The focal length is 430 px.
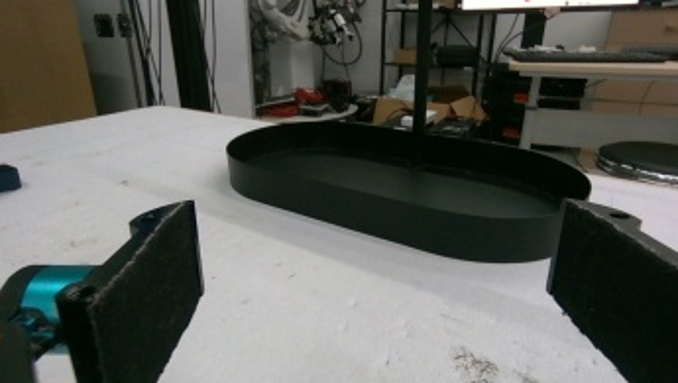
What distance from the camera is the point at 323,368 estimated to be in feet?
0.574

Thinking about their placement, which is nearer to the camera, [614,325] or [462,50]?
[614,325]

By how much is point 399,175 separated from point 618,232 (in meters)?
0.313

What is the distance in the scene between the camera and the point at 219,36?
84.49 inches

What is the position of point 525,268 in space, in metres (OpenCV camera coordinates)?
(0.108, 0.044, 0.247)

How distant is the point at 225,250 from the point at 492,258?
16.2 centimetres

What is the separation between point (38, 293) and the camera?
0.222ft

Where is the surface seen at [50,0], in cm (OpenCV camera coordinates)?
(-104.8, -69.1, 153.8)

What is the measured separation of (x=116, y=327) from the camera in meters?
0.063

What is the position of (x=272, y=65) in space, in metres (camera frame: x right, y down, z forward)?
(-0.457, -0.856, 2.932)

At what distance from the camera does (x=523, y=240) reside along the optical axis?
243mm

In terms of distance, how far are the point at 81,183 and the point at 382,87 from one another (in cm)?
297.9

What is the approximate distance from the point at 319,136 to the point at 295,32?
250.5 cm

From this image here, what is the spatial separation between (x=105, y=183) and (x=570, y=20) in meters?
3.158

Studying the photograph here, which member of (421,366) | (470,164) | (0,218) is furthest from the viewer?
(470,164)

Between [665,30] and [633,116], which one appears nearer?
[633,116]

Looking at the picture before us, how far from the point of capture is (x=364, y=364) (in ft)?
0.579

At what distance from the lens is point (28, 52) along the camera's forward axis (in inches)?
59.00

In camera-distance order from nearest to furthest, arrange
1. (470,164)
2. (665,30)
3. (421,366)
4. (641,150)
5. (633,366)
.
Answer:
(633,366) → (421,366) → (470,164) → (641,150) → (665,30)

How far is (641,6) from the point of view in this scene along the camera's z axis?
1.455m

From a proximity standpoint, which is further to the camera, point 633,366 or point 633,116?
point 633,116

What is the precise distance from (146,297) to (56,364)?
144mm

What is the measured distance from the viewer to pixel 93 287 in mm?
61
